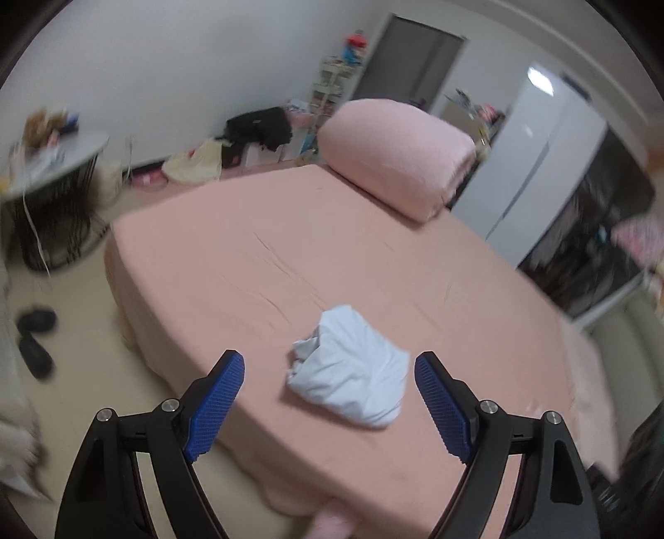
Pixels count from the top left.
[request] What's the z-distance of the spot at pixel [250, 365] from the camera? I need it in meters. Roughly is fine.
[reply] 0.37 meters.
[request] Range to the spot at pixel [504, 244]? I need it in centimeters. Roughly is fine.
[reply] 176 centimeters.
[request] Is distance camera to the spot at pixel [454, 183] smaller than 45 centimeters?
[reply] Nope.
